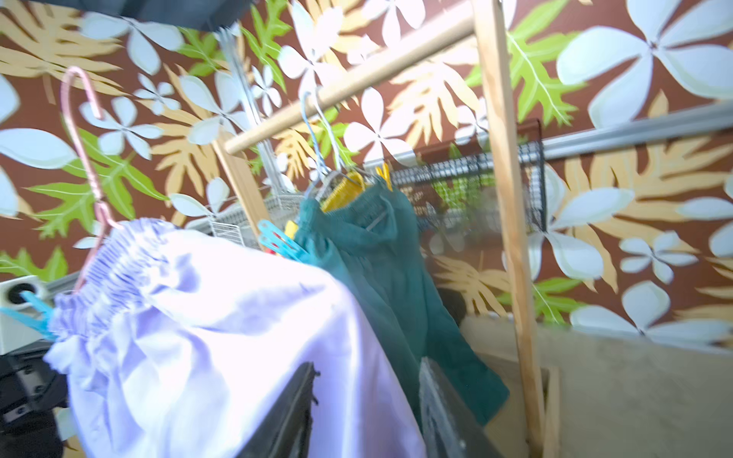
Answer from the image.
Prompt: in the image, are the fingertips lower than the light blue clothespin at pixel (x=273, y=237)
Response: Yes.

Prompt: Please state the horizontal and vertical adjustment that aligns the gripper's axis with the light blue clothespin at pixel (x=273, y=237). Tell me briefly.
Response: You'd move 94 millimeters to the left and 35 millimeters down.

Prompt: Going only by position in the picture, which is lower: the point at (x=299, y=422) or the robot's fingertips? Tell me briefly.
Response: In the picture, the point at (x=299, y=422) appears lower than the robot's fingertips.

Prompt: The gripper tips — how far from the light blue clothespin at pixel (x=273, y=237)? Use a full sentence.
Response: The light blue clothespin at pixel (x=273, y=237) sits 193 millimeters from the gripper's fingertips.

